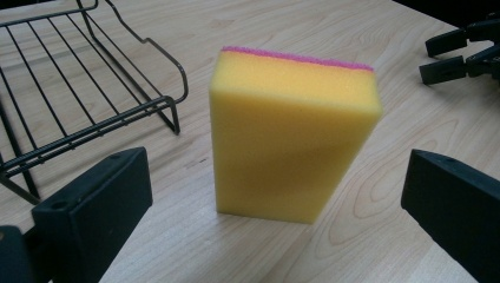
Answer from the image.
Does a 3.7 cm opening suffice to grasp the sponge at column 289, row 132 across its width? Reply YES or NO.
NO

